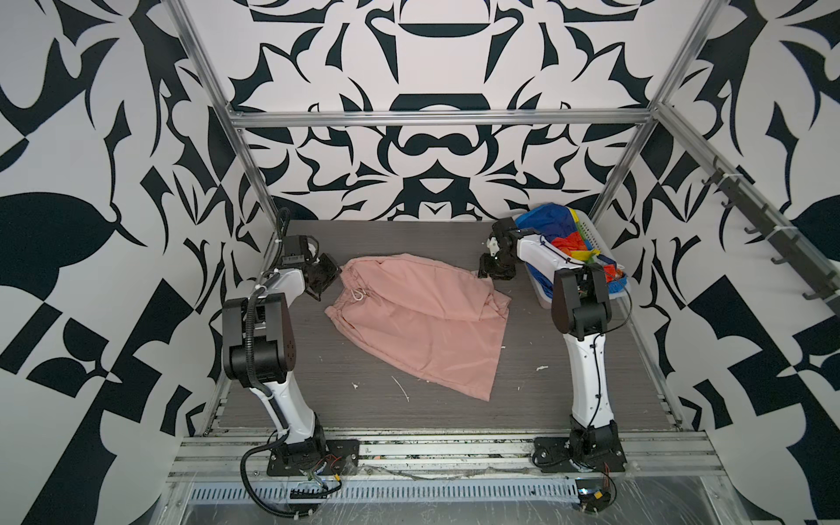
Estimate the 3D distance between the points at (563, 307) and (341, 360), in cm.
59.6
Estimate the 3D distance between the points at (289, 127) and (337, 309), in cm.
56.8
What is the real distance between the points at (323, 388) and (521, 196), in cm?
90.9
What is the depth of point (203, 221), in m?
0.87
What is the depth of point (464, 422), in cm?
81.0
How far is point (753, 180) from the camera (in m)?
0.68
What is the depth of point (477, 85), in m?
0.91
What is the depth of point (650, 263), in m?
0.97
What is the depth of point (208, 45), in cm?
82.7
